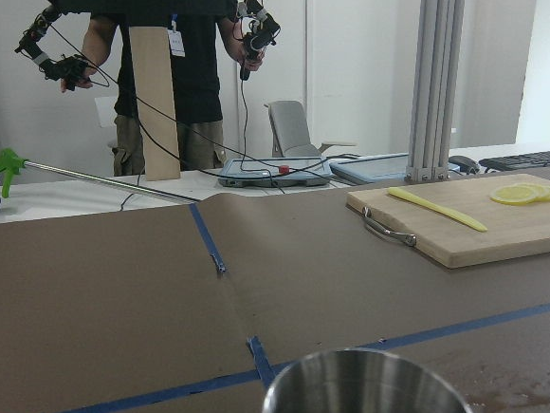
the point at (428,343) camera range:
317 mm
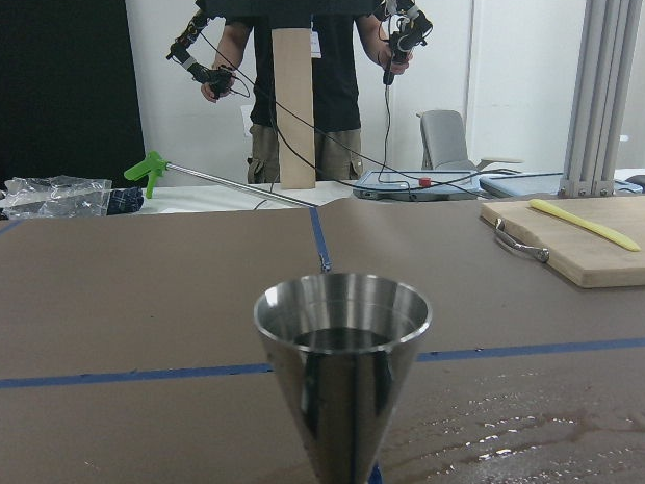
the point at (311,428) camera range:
134 mm
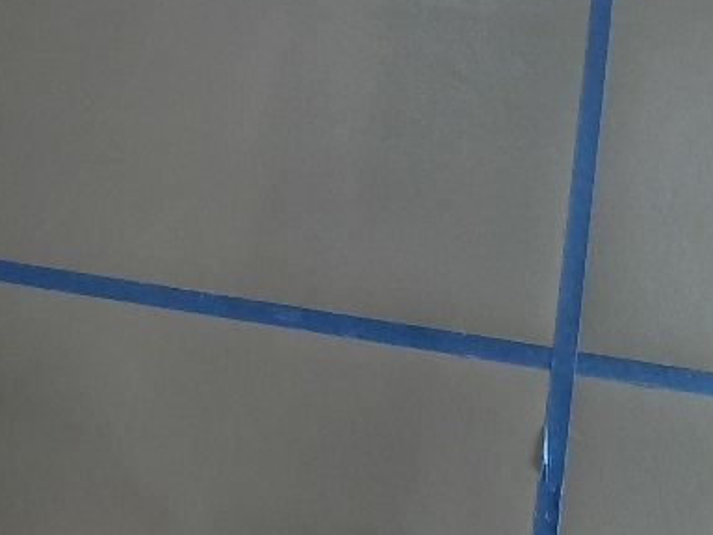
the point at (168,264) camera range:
389 mm
